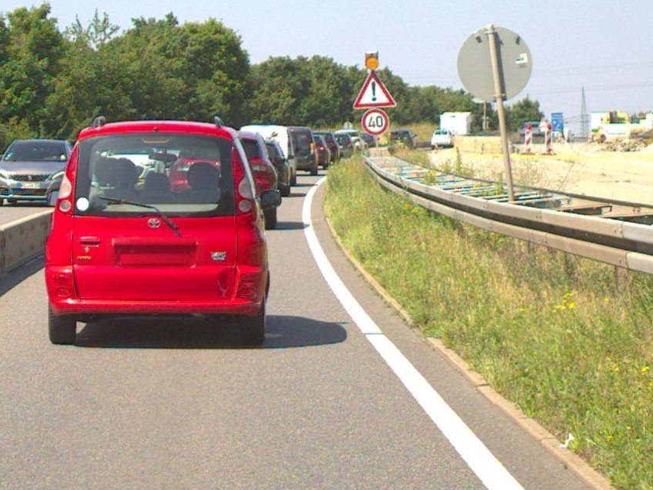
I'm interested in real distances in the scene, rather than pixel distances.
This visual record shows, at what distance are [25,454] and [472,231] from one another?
16080mm

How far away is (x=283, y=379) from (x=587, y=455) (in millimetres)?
4636

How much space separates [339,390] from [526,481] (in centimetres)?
430

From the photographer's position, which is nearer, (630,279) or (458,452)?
(458,452)

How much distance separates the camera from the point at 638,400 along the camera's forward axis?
44.1ft

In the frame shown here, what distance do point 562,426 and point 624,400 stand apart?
30.9 inches

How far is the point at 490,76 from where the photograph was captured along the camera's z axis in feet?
86.9

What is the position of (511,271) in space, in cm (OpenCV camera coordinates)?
(161, 22, 2315)

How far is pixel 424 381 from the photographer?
16.9 metres

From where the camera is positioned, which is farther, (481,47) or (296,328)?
(481,47)

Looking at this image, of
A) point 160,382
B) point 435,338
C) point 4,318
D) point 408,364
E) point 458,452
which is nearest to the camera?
point 458,452

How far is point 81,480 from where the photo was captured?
11.9m

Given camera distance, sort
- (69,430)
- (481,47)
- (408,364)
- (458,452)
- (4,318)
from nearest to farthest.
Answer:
(458,452) < (69,430) < (408,364) < (4,318) < (481,47)

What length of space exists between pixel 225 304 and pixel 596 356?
13.2 ft

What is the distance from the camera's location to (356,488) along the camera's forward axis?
11784mm

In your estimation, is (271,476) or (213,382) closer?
(271,476)

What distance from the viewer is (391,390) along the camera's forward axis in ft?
53.3

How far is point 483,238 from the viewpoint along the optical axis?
27513 millimetres

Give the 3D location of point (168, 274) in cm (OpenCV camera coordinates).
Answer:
(-112, 21, 1877)

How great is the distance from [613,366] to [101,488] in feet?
14.3

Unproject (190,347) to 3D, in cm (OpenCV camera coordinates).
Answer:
(-98, 74, 1925)

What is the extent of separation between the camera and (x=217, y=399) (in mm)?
15569

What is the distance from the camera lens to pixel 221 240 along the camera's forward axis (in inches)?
742
